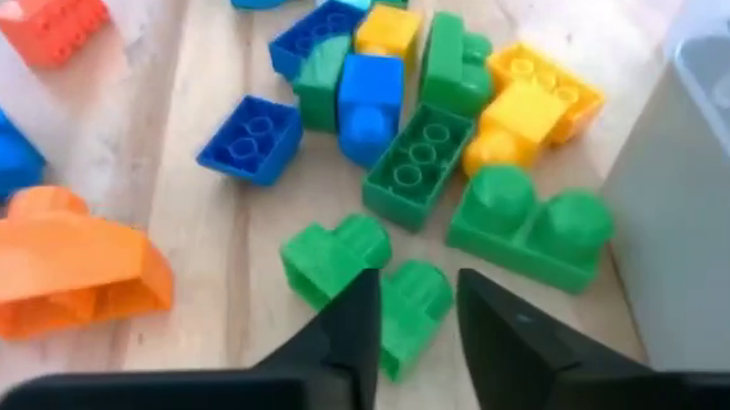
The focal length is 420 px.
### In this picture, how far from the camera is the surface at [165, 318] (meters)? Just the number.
0.173

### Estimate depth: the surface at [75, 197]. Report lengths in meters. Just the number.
0.181

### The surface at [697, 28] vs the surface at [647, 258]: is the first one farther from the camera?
yes

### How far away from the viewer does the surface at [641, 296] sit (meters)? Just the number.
0.164

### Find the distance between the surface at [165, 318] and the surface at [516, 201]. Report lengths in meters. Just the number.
0.151

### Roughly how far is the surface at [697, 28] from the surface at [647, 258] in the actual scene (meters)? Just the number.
0.225

